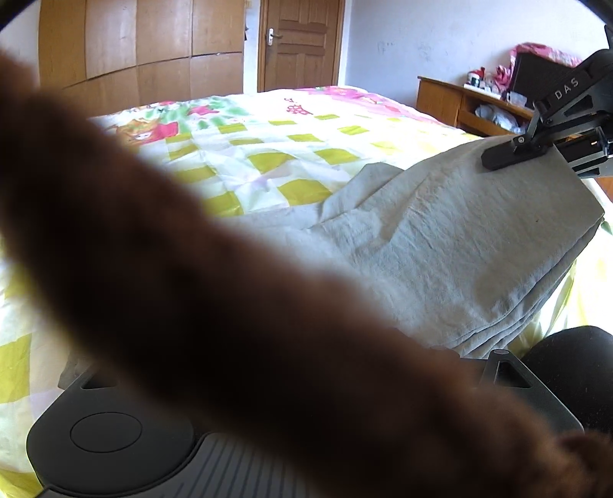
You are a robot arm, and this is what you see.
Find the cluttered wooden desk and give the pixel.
column 456, row 100
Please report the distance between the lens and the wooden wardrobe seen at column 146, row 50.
4.6 ft
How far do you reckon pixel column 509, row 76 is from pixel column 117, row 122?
6.5 ft
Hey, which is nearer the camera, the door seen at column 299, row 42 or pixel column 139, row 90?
Pixel column 139, row 90
